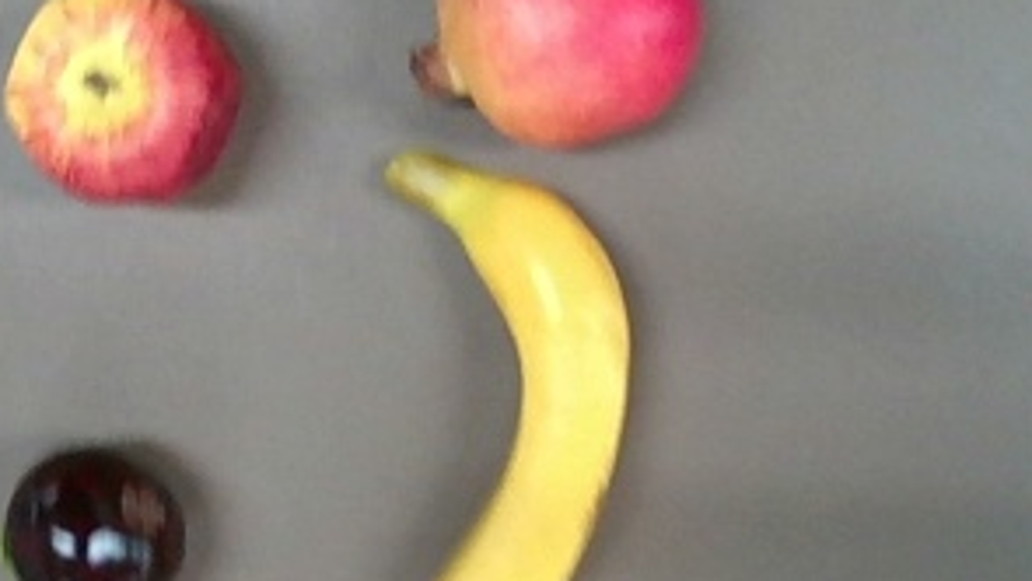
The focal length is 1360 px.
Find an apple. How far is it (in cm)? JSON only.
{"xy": [120, 78], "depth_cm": 39.9}
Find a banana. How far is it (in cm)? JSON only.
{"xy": [547, 271], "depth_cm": 42.7}
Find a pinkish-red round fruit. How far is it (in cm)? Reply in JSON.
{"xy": [571, 19], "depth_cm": 38.0}
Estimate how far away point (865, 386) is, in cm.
45.8
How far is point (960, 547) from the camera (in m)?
0.463
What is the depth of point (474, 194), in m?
0.437
